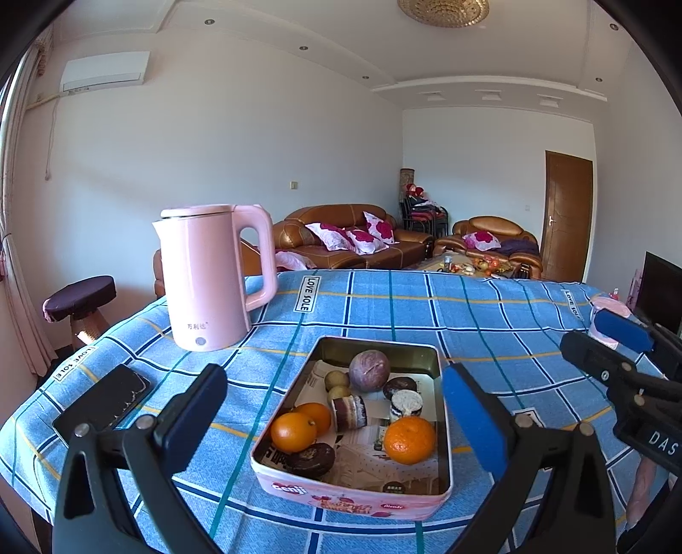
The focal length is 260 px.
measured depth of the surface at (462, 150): 3.51 m.
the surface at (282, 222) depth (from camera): 2.59 m.
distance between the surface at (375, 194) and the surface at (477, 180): 1.75 m.
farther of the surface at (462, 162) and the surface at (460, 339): The surface at (462, 162).
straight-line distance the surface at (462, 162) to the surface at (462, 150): 0.22 m.
